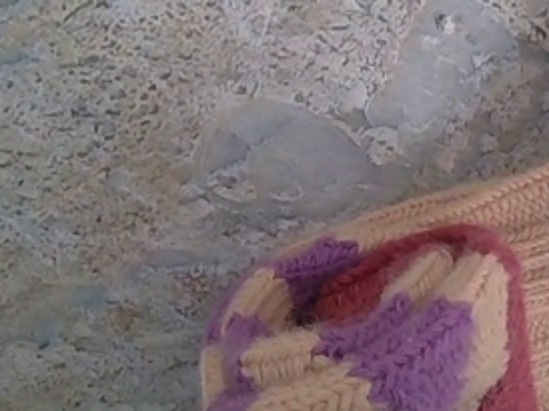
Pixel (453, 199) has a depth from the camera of 10.0cm.
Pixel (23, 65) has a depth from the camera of 8.9cm.
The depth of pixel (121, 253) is 9.7cm.
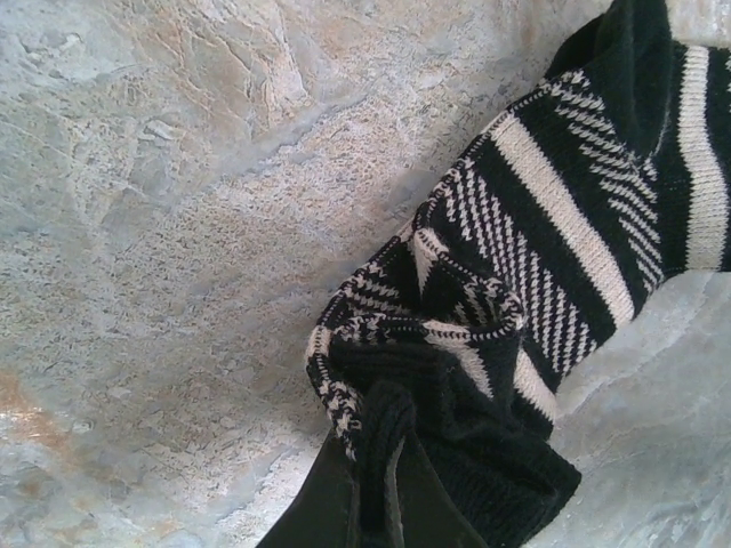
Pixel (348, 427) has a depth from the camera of 7.8cm.
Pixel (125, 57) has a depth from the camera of 9.2cm.
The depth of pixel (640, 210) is 13.7cm.
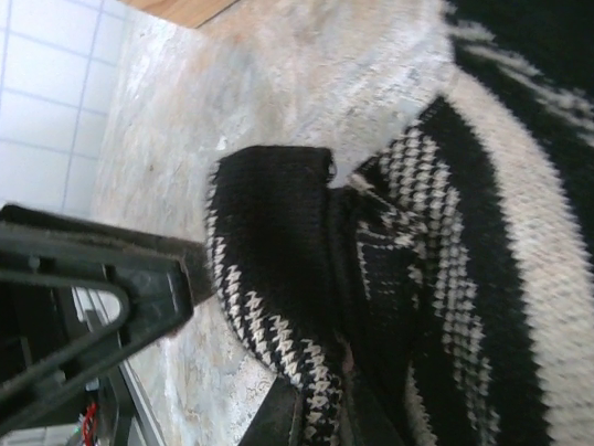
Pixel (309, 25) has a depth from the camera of 16.6cm.
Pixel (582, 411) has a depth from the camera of 6.7cm.
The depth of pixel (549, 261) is 7.5cm.
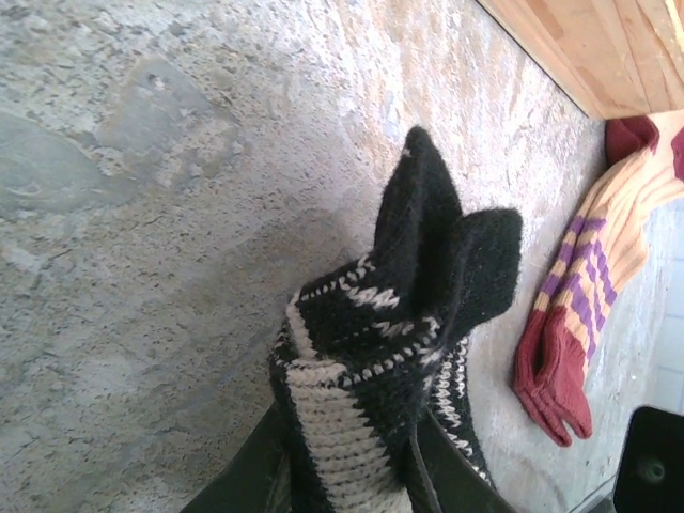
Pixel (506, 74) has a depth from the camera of 17.0cm.
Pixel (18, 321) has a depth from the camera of 7.0cm.
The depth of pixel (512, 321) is 19.8cm.
